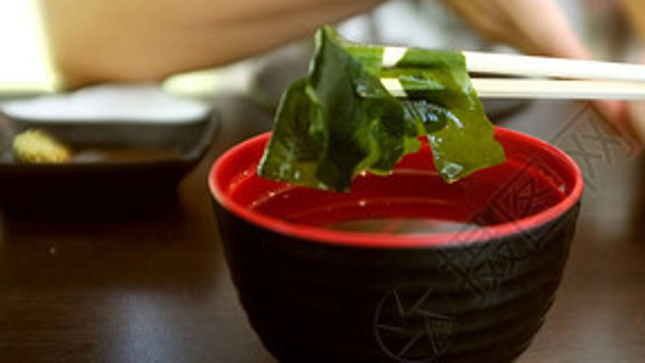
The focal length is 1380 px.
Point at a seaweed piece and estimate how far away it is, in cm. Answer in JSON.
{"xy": [375, 117], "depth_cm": 41.3}
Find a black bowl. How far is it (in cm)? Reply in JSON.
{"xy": [399, 272], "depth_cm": 38.4}
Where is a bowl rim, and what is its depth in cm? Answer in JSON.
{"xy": [245, 166], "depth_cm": 43.8}
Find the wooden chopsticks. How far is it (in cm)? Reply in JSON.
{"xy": [643, 84], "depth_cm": 47.5}
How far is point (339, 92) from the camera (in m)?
0.406
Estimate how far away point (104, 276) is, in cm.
52.2
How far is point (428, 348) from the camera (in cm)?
40.0
